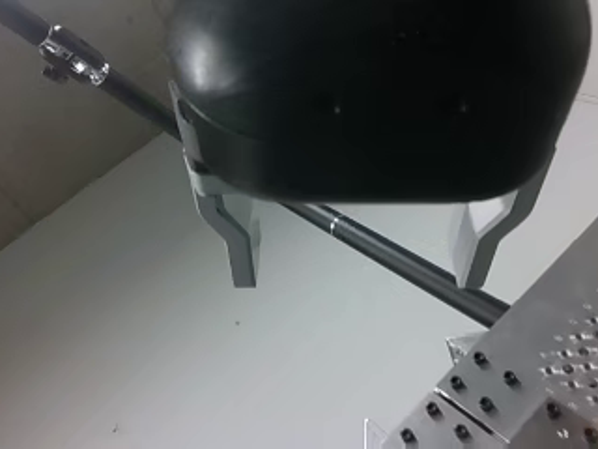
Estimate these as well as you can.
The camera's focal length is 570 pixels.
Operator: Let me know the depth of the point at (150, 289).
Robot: 178.8 cm.
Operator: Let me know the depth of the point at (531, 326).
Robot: 47.9 cm.
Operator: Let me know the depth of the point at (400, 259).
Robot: 62.1 cm.
